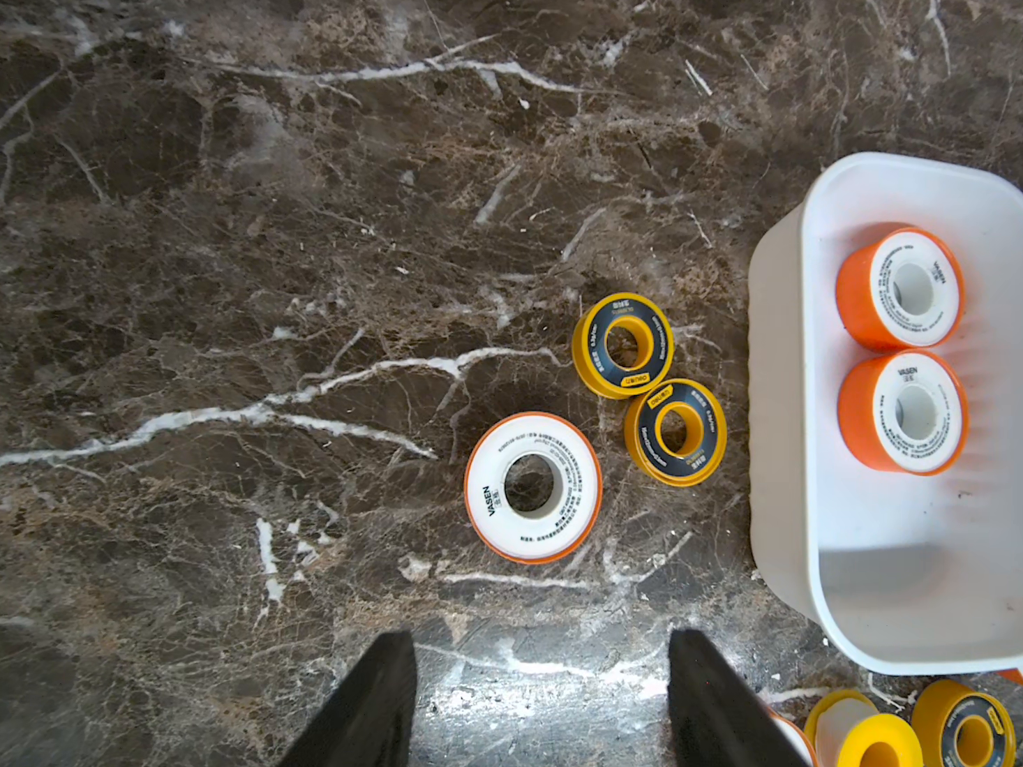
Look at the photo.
Operator: If you number the objects in this photo along a horizontal line so that the white spool seen at x=541, y=534 gets a larger number than the white-and-orange spool seen at x=899, y=281, do you start counting from the left or right?
A. right
B. left
Robot: A.
Operator: Which way should the camera pan to bring the white-and-orange spool seen at x=899, y=281 to the centre of the view, right or left?
A. left
B. right
Robot: B.
Operator: A horizontal line sweeps down the photo from the top edge. Which of the white-and-orange spool seen at x=899, y=281 or the white spool seen at x=541, y=534 does it touch first?
A. the white spool
B. the white-and-orange spool
Robot: B.
